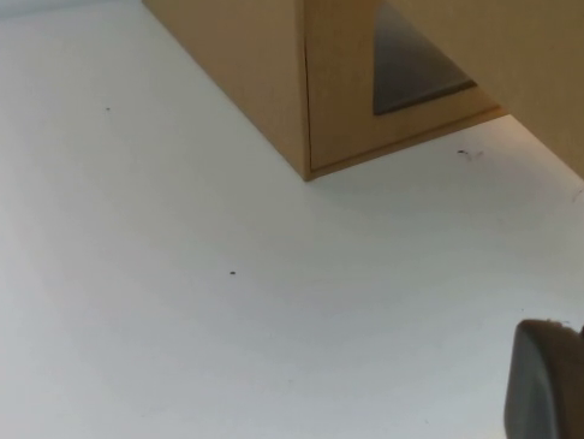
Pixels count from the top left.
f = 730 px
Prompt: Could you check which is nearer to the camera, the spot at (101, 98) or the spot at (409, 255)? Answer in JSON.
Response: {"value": "spot at (409, 255)"}

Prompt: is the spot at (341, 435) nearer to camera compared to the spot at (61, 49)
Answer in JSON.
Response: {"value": true}

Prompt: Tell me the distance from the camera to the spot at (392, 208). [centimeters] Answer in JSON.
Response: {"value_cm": 42.2}

